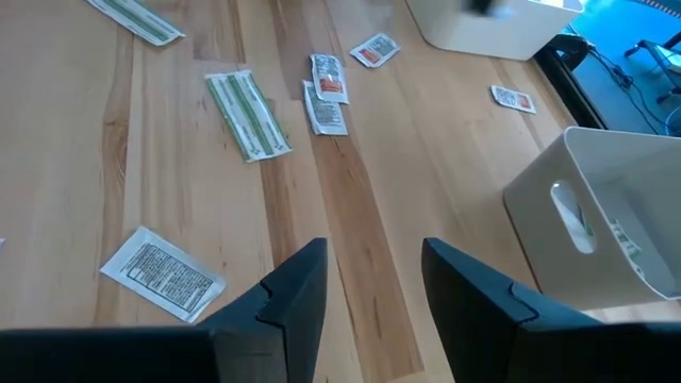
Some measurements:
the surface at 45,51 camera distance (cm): 24.8
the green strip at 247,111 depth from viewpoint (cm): 28.1
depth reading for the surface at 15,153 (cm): 20.8
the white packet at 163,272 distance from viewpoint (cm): 20.2
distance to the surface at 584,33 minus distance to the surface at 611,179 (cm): 237.1
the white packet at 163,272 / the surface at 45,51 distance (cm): 19.3
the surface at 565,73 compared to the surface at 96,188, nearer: surface at 96,188
